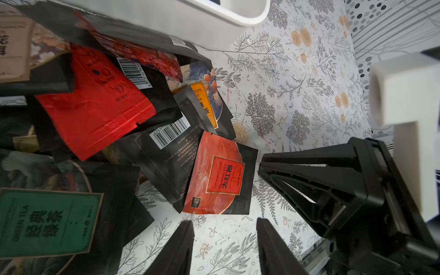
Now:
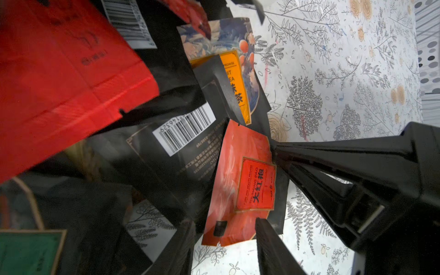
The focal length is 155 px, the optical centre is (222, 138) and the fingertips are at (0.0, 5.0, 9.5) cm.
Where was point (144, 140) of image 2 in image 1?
[144, 139]
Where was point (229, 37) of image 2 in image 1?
[196, 74]
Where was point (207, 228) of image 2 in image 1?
[186, 201]
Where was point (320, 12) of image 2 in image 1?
[268, 46]
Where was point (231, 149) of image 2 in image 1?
[205, 150]
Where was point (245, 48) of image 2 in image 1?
[208, 79]
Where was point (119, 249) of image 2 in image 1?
[133, 209]
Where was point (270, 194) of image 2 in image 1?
[237, 183]
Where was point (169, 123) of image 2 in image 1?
[159, 129]
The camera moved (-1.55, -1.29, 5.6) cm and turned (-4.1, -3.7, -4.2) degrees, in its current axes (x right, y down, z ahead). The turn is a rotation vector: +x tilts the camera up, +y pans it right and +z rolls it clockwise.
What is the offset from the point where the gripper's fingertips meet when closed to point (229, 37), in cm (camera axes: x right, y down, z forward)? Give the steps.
In image 1: (196, 74)
Lens distortion: small
Corrected for the turn = (196, 74) rotated by (4.1, 3.7, 4.2) degrees = (211, 60)
Disparity in y = 60 − 37 = 23 px
Pixels from centre = 60 − 138 = -78 px
Depth = (focal length × move down − pixels from centre × move ahead) ÷ disparity = (155 × (-1.29) − (-78) × 5.6) ÷ 23 = (-199.95 − (-436.8)) ÷ 23 = 236.85 ÷ 23 = 10.3 cm
Right of the camera ≈ 0.5 cm
Down from the camera ≈ -6.3 cm
From the fingertips = (right, down, depth) − fingertips = (0.5, -6.3, 10.3) − (0.0, 5.0, 9.5) = (0.5, -11.3, 0.8) cm
Between the fingers? no
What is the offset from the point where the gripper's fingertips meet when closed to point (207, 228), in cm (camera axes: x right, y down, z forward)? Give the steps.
In image 1: (186, 201)
Lens distortion: small
Corrected for the turn = (186, 201) rotated by (4.1, 3.7, 4.2) degrees = (193, 185)
Disparity in y = 185 − 228 = -43 px
Pixels from centre = 185 − 138 = 47 px
Depth = (focal length × move down − pixels from centre × move ahead) ÷ disparity = (155 × (-1.29) − 47 × 5.6) ÷ (-43) = (-199.95 − 263.2) ÷ (-43) = -463.15 ÷ (-43) = 10.8 cm
Right of the camera ≈ -1.1 cm
Down from the camera ≈ 5.9 cm
From the fingertips = (right, down, depth) − fingertips = (-1.1, 5.9, 10.8) − (0.0, 5.0, 9.5) = (-1.1, 0.9, 1.3) cm
Between the fingers? maybe
